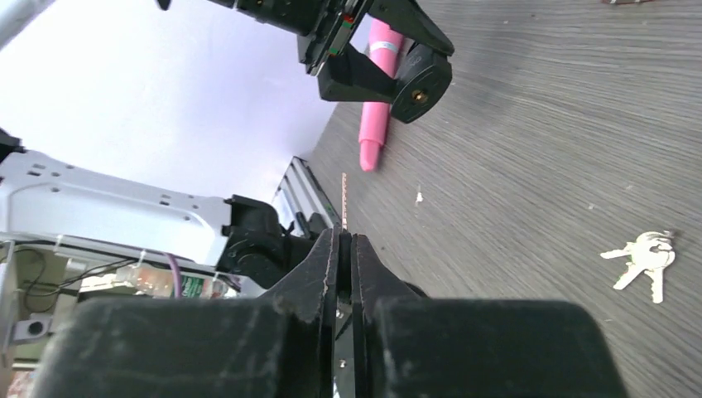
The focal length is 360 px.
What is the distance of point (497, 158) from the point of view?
11.97 inches

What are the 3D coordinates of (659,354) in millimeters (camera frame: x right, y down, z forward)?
(156, 78, 181)

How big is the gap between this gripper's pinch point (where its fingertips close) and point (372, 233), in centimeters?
27.9

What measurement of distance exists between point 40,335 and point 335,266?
88.6cm

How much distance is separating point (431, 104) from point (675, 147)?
0.494ft

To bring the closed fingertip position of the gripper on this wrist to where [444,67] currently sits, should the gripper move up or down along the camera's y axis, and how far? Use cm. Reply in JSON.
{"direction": "up", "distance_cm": 11.4}

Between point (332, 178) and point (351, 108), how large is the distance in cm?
12.1

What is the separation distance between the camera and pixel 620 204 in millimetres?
215

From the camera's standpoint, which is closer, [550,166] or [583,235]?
[583,235]

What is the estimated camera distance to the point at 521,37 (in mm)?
320

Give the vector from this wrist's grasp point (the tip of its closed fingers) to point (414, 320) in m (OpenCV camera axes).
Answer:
(0.009, -0.006, -0.116)

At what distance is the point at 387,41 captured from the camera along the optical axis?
476mm

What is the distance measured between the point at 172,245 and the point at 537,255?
0.33m

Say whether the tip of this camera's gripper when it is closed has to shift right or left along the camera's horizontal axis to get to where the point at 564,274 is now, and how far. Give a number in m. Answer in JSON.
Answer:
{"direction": "right", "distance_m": 0.140}

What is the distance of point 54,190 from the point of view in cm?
30.9

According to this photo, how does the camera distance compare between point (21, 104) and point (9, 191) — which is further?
point (21, 104)

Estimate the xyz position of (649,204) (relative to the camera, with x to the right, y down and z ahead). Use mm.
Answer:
(170, 2, 203)

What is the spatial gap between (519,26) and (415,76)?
0.465 ft

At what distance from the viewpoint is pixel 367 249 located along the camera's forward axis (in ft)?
0.39

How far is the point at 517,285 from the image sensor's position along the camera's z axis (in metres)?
0.25

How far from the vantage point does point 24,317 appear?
672 mm

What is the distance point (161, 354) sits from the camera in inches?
1.23

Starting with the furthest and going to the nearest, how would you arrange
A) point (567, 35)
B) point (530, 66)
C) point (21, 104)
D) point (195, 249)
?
point (21, 104)
point (195, 249)
point (530, 66)
point (567, 35)

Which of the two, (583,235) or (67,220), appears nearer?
(583,235)

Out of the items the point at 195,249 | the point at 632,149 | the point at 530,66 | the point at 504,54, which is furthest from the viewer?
the point at 195,249

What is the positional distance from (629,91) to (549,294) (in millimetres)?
142

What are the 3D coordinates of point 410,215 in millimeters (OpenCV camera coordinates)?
(60, 16, 378)
